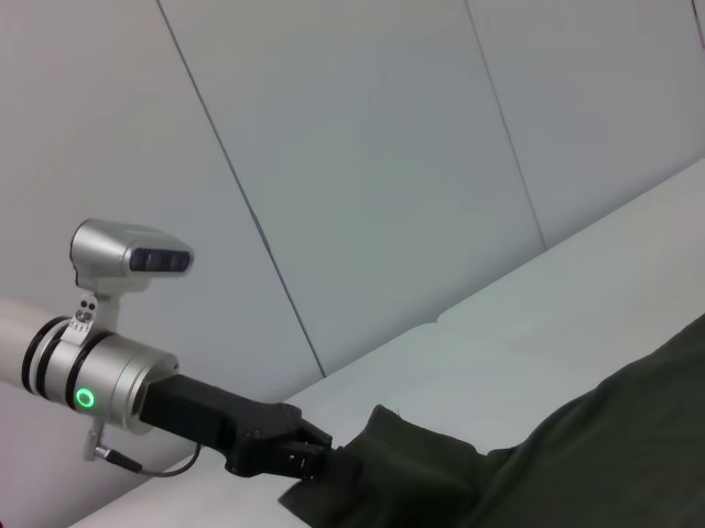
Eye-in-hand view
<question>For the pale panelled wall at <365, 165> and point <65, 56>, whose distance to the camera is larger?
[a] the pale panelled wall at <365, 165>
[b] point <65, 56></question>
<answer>a</answer>
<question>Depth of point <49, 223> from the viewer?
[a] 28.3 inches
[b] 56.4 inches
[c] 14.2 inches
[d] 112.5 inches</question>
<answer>a</answer>
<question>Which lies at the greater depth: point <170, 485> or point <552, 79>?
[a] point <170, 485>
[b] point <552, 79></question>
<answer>b</answer>
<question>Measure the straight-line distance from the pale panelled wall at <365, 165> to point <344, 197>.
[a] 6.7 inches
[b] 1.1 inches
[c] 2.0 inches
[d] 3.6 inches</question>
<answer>c</answer>
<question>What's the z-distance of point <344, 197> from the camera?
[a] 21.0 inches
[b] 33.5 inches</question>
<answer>b</answer>
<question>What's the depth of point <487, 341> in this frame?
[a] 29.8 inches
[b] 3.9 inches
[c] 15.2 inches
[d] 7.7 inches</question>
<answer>a</answer>
